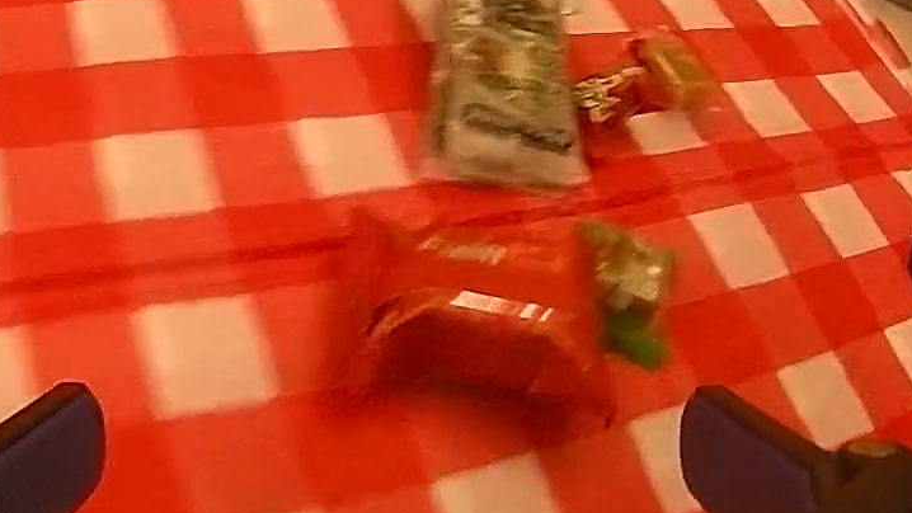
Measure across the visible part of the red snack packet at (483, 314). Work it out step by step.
Physical size ≈ 5.8 cm
Endpoints: (356, 306), (600, 323)
Apparent size = √((600 - 356)² + (323 - 306)²) = 245 px
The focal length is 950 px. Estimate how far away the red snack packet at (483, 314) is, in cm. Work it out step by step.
Distance = focal length · physical size / apparent size = 950 · 5.8 / 245 = 22.5 cm
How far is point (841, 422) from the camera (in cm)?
24.8
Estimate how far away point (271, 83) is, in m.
0.28
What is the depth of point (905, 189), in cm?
32.7
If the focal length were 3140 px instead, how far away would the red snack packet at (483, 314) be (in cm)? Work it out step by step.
Distance = focal length · physical size / apparent size = 3140 · 5.8 / 245 = 74.3 cm
